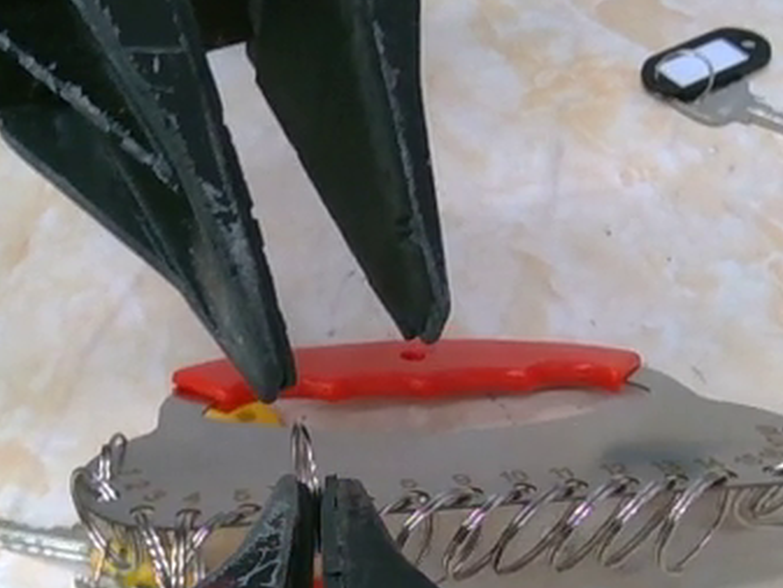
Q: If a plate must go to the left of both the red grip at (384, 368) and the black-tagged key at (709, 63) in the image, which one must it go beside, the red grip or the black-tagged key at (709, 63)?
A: the red grip
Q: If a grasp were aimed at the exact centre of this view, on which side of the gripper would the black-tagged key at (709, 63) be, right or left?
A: right
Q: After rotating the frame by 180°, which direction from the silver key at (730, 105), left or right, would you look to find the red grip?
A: right
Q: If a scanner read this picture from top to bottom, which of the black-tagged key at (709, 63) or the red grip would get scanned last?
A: the red grip
